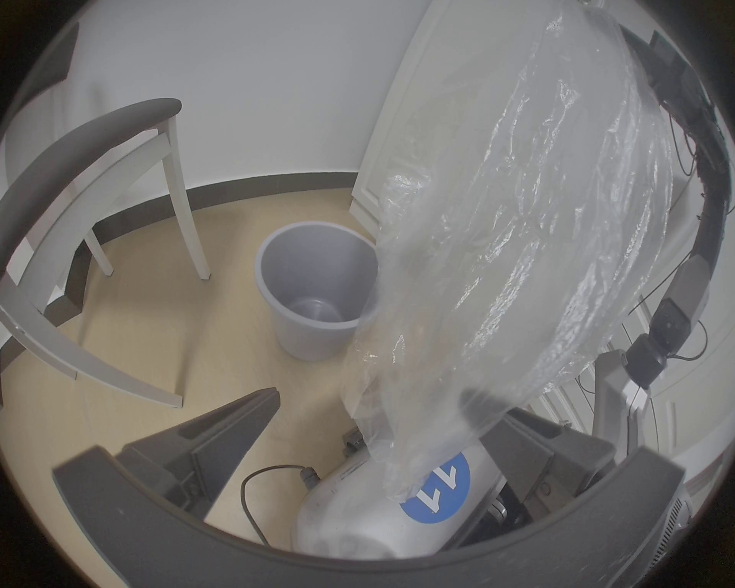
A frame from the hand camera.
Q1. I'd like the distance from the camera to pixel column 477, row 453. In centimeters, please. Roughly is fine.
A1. around 18 cm

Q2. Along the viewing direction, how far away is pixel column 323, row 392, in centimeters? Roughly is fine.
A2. around 42 cm

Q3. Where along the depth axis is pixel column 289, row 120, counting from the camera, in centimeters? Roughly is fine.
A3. around 54 cm

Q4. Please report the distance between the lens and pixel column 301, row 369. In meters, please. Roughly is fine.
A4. around 0.43 m

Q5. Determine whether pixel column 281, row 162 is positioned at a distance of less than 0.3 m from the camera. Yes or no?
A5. no

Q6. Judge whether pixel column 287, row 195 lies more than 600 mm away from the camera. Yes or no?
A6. yes

